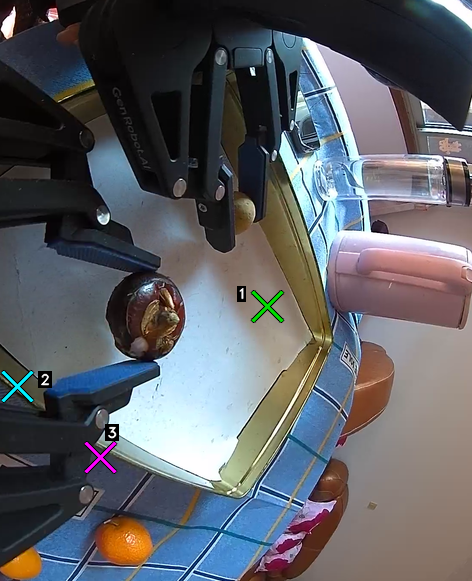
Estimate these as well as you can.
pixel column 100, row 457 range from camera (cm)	13.2
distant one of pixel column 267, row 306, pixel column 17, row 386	pixel column 267, row 306
